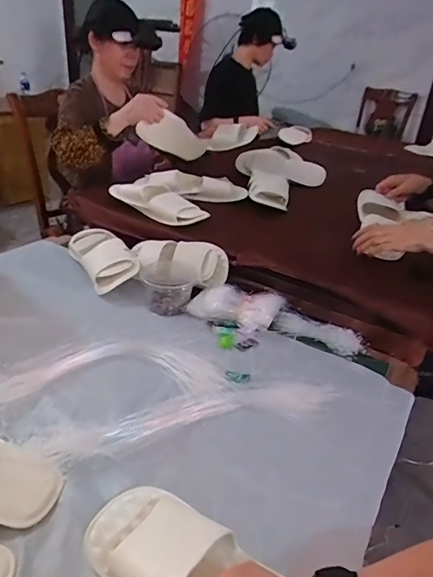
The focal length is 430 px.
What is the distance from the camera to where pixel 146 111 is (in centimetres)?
120.4

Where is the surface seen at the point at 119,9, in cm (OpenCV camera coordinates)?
(-28.5, -82.4, 126.8)

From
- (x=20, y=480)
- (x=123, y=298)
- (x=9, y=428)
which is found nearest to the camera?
(x=20, y=480)

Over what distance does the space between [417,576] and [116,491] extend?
34.8cm

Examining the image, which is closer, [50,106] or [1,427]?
[1,427]

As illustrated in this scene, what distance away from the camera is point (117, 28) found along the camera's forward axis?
1312mm

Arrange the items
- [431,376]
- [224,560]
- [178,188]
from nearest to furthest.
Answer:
[224,560] → [431,376] → [178,188]

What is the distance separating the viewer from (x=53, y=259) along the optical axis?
1.030 m

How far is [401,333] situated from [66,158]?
3.356ft

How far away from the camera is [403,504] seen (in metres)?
1.295

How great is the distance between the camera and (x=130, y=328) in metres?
0.831

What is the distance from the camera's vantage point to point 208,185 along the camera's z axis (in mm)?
1225

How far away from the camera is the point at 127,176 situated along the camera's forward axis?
1.644m

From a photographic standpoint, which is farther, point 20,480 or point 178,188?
point 178,188

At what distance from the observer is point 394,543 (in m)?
1.225

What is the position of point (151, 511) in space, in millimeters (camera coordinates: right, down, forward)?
(-76, 262, 504)

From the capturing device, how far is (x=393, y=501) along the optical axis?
1297 millimetres

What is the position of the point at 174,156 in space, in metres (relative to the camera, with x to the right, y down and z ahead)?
(-0.140, -0.441, 1.442)

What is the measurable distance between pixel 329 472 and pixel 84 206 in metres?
0.882

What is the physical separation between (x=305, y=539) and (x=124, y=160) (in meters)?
1.389

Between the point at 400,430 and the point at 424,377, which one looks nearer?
the point at 400,430

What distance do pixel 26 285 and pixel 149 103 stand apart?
60.3 cm

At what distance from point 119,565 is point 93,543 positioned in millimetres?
49
